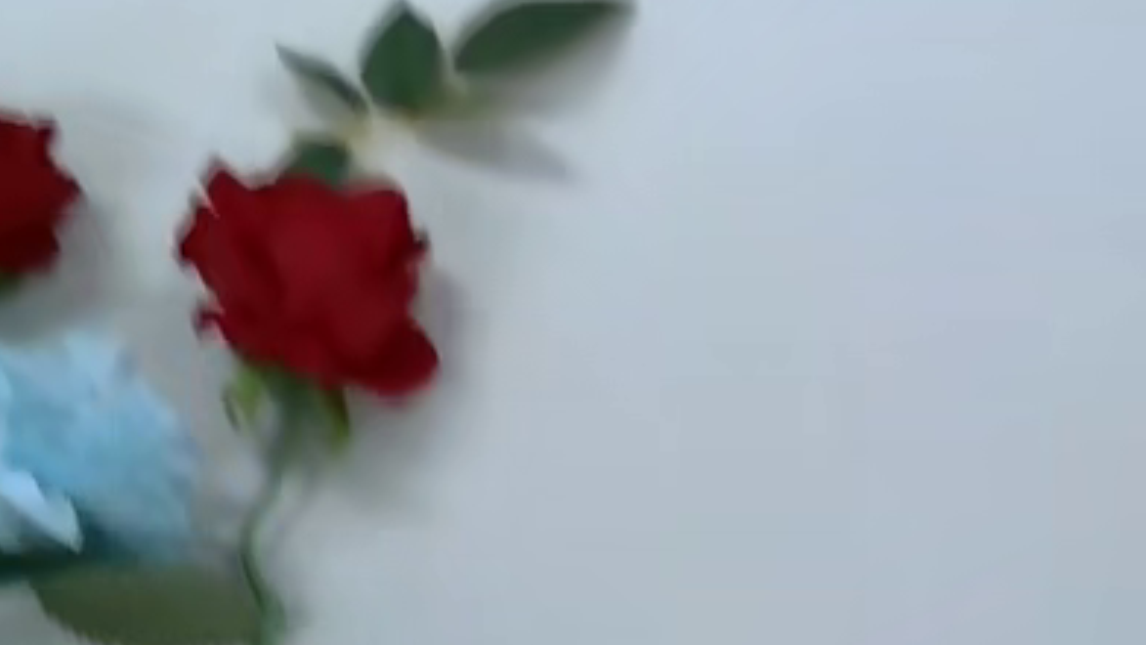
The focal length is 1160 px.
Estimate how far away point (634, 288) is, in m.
0.391
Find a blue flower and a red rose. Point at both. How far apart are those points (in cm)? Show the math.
Blue flower: pixel (74, 438), depth ≈ 33.0 cm
Red rose: pixel (332, 288), depth ≈ 35.6 cm
Gap across the image ≈ 8.5 cm
Depth gap = 35.6 - 33.0 = 2.6 cm
Straight-line distance = √(gap across the image² + depth gap²) = √(8.5² + 2.6²) = 8.9 cm
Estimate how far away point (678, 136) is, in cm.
41.2
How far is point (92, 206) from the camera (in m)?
0.462
